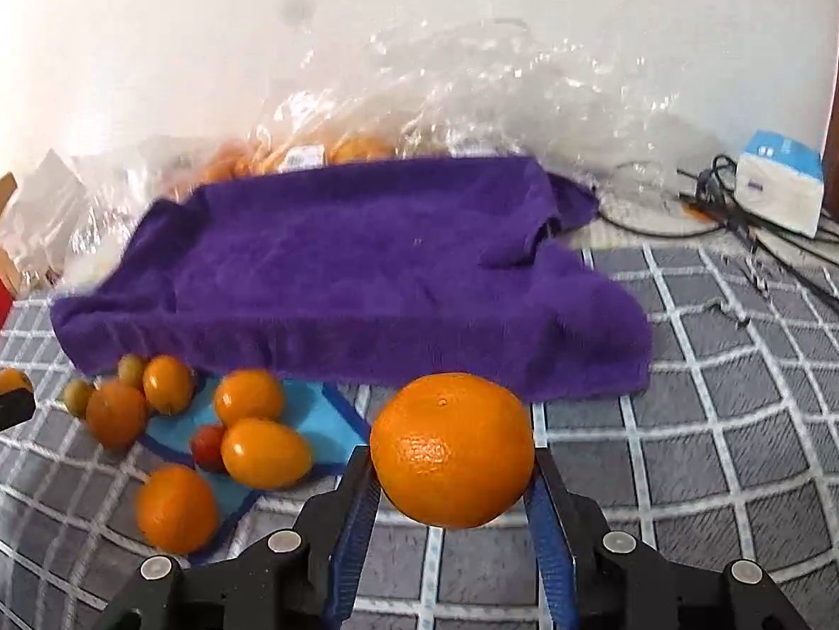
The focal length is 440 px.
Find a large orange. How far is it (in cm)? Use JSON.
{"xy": [452, 439], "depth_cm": 9.5}
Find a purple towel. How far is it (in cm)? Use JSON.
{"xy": [377, 272], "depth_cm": 27.8}
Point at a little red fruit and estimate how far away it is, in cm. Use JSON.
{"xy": [207, 439], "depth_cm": 17.8}
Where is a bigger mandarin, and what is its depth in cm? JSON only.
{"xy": [247, 394], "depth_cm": 18.9}
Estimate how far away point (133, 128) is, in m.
0.485
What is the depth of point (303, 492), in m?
0.177
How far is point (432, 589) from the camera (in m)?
0.143
